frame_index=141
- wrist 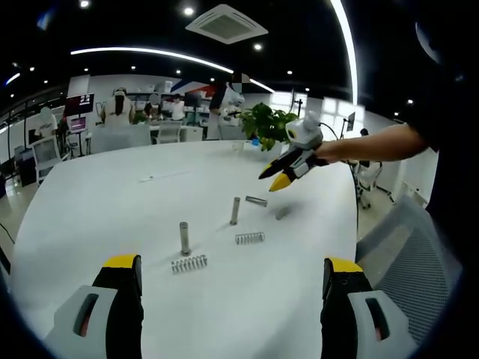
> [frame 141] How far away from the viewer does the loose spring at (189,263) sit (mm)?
~198 mm
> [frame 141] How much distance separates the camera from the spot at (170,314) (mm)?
~124 mm
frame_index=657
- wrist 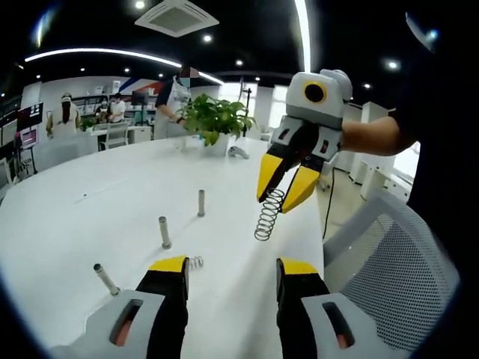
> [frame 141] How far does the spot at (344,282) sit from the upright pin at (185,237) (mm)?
~197 mm
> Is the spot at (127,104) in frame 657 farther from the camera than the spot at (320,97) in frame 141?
no
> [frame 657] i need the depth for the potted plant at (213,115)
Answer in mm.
~725 mm
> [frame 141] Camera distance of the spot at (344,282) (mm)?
~62 mm
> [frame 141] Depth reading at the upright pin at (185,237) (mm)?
~206 mm
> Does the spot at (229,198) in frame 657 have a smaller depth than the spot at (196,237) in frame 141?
no
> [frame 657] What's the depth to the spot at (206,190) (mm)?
~441 mm
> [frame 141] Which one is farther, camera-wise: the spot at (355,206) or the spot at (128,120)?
the spot at (128,120)
